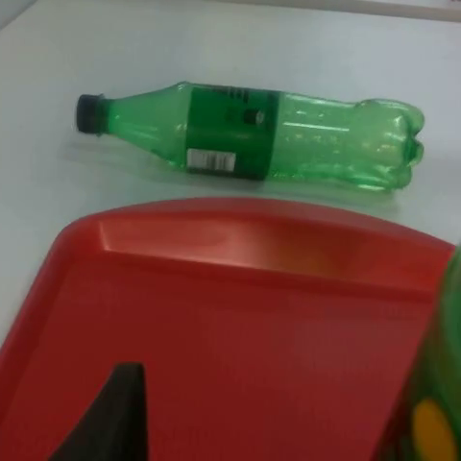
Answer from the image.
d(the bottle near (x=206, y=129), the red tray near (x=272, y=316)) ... 147 mm.
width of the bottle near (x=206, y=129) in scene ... 60 mm.
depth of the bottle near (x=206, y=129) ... 395 mm.
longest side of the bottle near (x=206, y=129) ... 235 mm.
